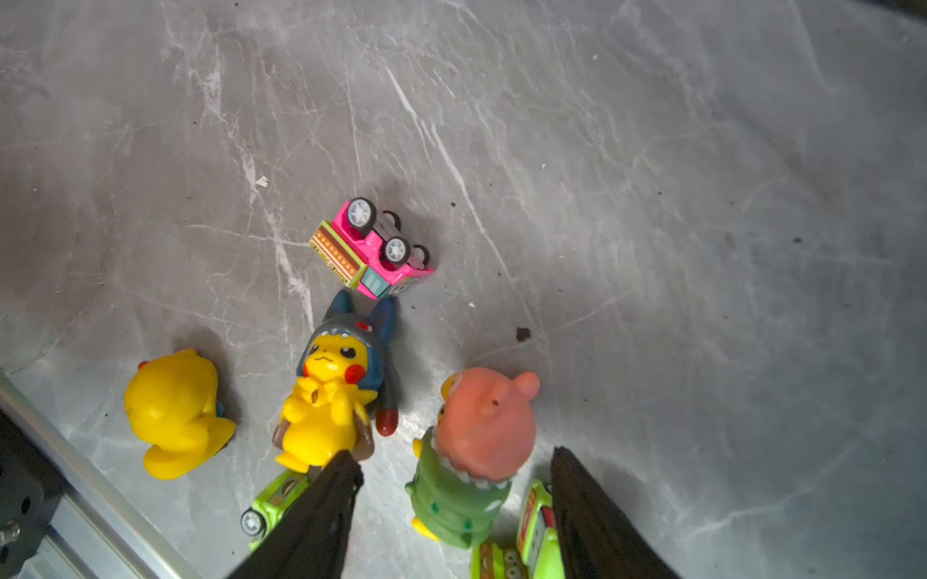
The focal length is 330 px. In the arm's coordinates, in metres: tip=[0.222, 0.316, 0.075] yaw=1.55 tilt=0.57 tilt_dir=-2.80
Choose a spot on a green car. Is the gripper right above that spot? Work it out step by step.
Green car: pixel (534, 527)
Where the gripper would land: (464, 431)
Error right in the picture ≈ 0.025 m
Error up in the picture ≈ -0.042 m
Picture right, in the arm's axes = (cos(yaw), sin(yaw)) = (cos(1.55), sin(1.55)) = (0.021, 1.000)
Picture up, in the arm's axes = (-sin(yaw), cos(yaw)) = (-1.000, 0.021)
Move = error right × picture right + error up × picture up = 0.025 × (0.021, 1.000) + (-0.042) × (-1.000, 0.021) = (0.043, 0.024) m
Goal = tip + move = (0.222, 0.316) + (0.043, 0.024) = (0.265, 0.340) m
Distance to move = √(0.043² + 0.024²) = 0.049 m
Lined up (within 0.02 m)? 0.049 ≥ 0.02, so no
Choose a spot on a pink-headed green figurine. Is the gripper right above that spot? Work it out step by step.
Pink-headed green figurine: pixel (471, 452)
Where the gripper would land: (464, 431)
Error right in the picture ≈ 0.003 m
Error up in the picture ≈ -0.007 m
Picture right, in the arm's axes = (cos(yaw), sin(yaw)) = (cos(1.55), sin(1.55)) = (0.021, 1.000)
Picture up, in the arm's axes = (-sin(yaw), cos(yaw)) = (-1.000, 0.021)
Move = error right × picture right + error up × picture up = 0.003 × (0.021, 1.000) + (-0.007) × (-1.000, 0.021) = (0.007, 0.003) m
Goal = tip + move = (0.222, 0.316) + (0.007, 0.003) = (0.229, 0.319) m
Distance to move = √(0.007² + 0.003²) = 0.008 m
Lined up (within 0.02 m)? 0.008 < 0.02, so yes
